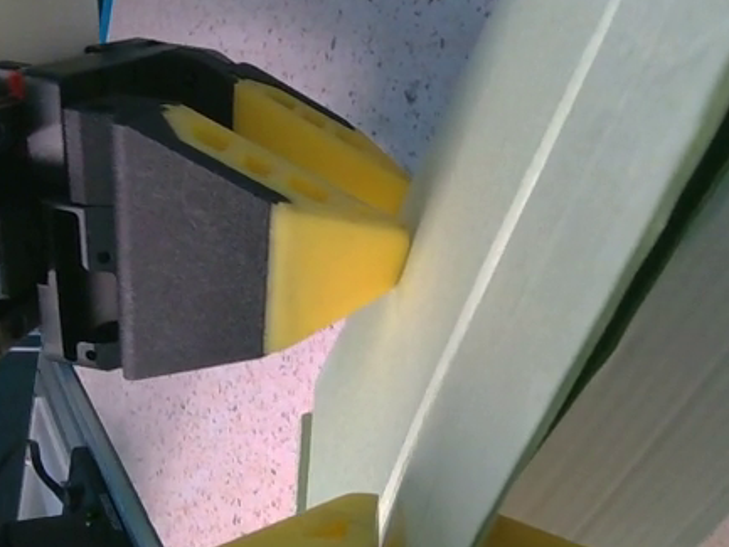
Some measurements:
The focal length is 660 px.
Tell me the distance from the viewpoint to the point at column 61, row 221. Use centimetres. 14.5
Report the depth value at the point at column 404, row 155. Use centimetres. 23.6
Depth of the point at column 207, row 100 from the viewer in centimetres? 18.5
What distance is the point at column 292, row 192 from the camera at in centimetres? 13.9
From the camera, how far is the point at column 63, row 248 in centimetres? 14.9
